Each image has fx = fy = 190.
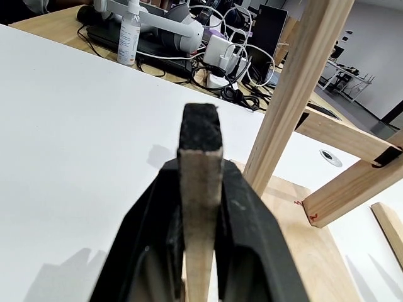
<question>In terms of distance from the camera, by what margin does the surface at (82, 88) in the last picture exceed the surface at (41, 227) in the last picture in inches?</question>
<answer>5.8 inches.</answer>
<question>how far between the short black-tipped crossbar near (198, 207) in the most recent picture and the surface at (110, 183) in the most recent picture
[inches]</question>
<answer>6.6 inches.</answer>
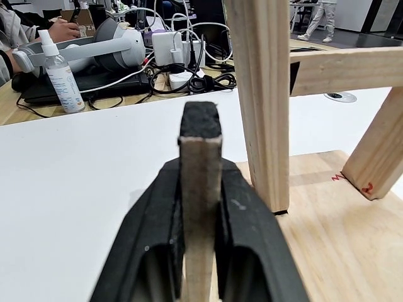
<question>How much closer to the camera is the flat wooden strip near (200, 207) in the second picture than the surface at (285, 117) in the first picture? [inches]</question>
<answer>3.9 inches.</answer>
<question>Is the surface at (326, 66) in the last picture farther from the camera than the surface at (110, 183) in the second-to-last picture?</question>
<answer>Nope.</answer>
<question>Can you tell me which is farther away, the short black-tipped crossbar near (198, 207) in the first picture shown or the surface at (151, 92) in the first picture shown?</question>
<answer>The surface at (151, 92) in the first picture shown.</answer>
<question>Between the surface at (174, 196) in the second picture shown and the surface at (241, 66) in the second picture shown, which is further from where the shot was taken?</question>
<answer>The surface at (241, 66) in the second picture shown.</answer>
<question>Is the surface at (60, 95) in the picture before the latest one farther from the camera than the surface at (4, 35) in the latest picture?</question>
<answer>Nope.</answer>
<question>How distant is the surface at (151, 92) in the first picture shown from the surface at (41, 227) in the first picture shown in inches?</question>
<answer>11.4 inches.</answer>
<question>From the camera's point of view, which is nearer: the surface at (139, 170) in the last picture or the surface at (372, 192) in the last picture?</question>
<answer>The surface at (372, 192) in the last picture.</answer>
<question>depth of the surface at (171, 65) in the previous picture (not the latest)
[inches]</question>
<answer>19.5 inches.</answer>
